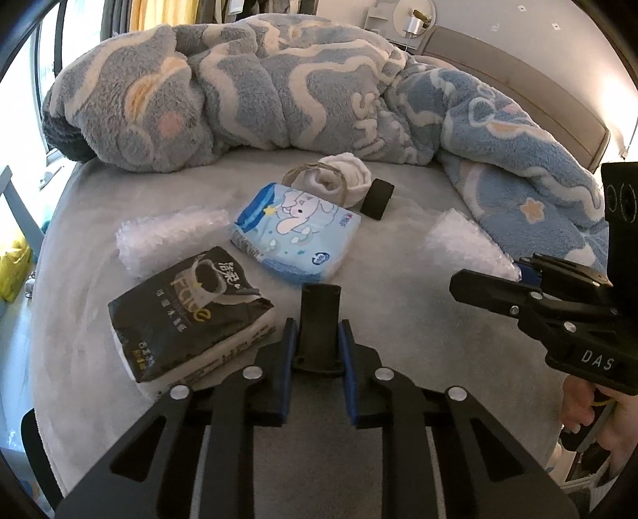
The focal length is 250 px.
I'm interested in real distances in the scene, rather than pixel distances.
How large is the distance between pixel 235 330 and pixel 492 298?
12.0 cm

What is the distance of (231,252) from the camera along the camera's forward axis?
0.479 ft

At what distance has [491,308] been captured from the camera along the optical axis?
9.7cm

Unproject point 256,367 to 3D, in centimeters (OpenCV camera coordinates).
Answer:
(-2.1, 3.6, 8.0)

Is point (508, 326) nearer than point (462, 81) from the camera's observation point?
Yes

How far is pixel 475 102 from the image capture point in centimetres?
19.4

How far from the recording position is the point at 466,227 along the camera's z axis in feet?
0.388

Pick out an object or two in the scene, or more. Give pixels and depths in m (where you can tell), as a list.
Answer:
- blue tissue pack [295, 232]: 0.155 m
- cardboard ring [319, 184]
- black tissue pack [188, 311]: 0.094 m
- white sock [347, 176]: 0.186 m
- grey headboard [518, 88]
- wrap [467, 244]: 0.115 m

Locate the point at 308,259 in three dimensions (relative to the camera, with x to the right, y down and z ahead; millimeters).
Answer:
(-5, -3, 143)

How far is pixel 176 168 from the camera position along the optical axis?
19.6 centimetres

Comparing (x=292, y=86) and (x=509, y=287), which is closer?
(x=509, y=287)

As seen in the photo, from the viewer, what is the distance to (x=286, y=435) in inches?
3.31

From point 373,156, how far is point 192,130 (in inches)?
8.30

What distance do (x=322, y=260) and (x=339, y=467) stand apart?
11.0 cm

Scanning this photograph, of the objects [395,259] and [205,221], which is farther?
[395,259]

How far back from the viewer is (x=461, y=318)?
5.70 inches

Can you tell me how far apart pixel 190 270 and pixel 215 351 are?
0.148ft

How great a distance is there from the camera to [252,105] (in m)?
0.180
